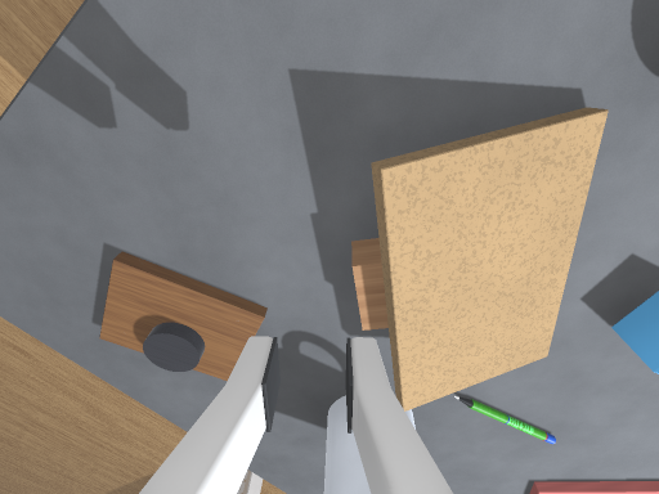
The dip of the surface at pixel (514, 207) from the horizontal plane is 18°.
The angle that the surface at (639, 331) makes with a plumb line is 0°.
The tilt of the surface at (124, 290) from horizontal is 0°.
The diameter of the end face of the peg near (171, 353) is 42 mm.
